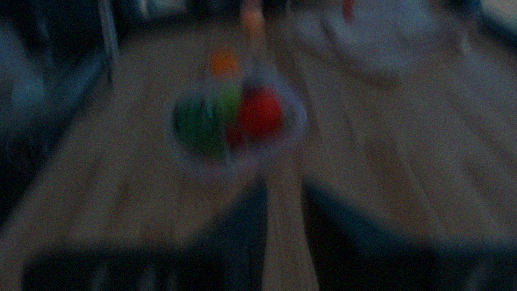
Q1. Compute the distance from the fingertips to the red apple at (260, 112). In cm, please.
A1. 20.4 centimeters.

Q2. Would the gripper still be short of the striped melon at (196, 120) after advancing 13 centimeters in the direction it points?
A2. Yep.

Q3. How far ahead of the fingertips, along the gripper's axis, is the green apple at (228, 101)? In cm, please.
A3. 23.0 centimeters.

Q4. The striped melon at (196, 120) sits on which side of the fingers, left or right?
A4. Left.

